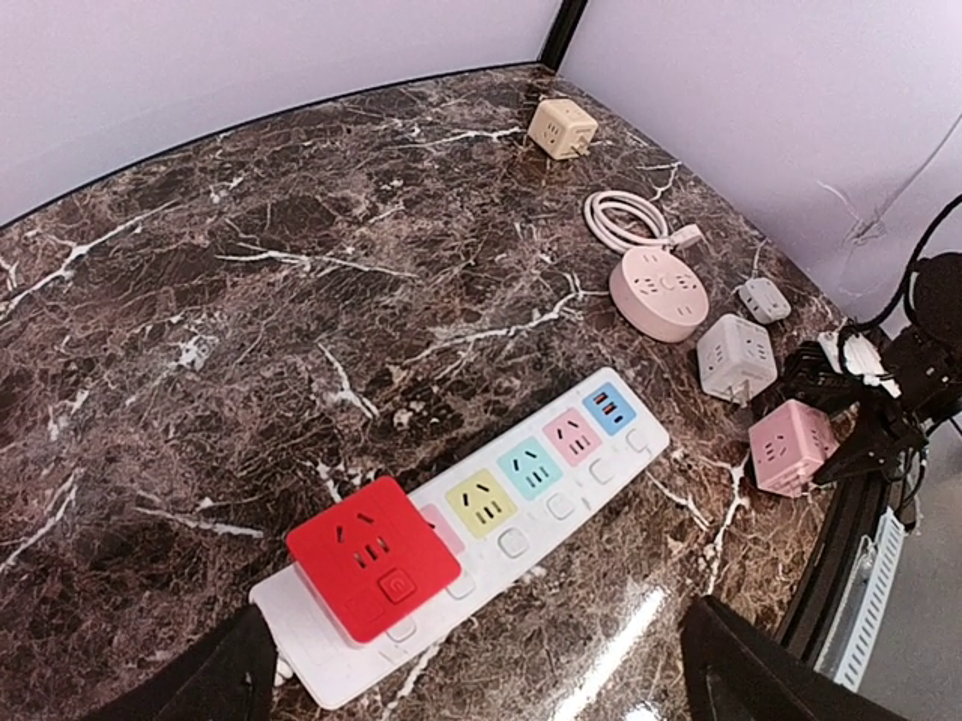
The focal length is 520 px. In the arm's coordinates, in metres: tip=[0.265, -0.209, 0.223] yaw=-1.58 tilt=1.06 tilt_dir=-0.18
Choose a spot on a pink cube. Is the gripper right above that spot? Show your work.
Pink cube: at (792, 439)
Spot straight below the gripper: (379, 660)
Offset right in the image ≈ 0.316 m
Offset up in the image ≈ 0.147 m
Image right, in the arm's axes = (cos(yaw), sin(yaw)) = (cos(-1.58), sin(-1.58)) = (-0.009, -1.000)
Image up, in the arm's axes = (-sin(yaw), cos(yaw)) = (1.000, -0.009)
Move = offset right · image right + offset up · image up = 0.316 · (-0.009, -1.000) + 0.147 · (1.000, -0.009) = (0.144, -0.317) m
Goal = tip + move = (0.265, -0.209) + (0.144, -0.317) = (0.409, -0.526) m
Length of the move = √(0.144² + (-0.317)²) = 0.348 m
Lined up (within 0.02 m)? 0.348 ≥ 0.02, so no
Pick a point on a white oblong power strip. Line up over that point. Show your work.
White oblong power strip: at (568, 457)
Spot straight below the gripper: (379, 660)
Offset right in the image ≈ 0.117 m
Offset up in the image ≈ 0.131 m
Image right, in the arm's axes = (cos(yaw), sin(yaw)) = (cos(-1.58), sin(-1.58)) = (-0.009, -1.000)
Image up, in the arm's axes = (-sin(yaw), cos(yaw)) = (1.000, -0.009)
Move = offset right · image right + offset up · image up = 0.117 · (-0.009, -1.000) + 0.131 · (1.000, -0.009) = (0.130, -0.118) m
Goal = tip + move = (0.265, -0.209) + (0.130, -0.118) = (0.395, -0.327) m
Length of the move = √(0.130² + (-0.118)²) = 0.176 m
Lined up before moving (within 0.02 m)? 0.176 ≥ 0.02, so no
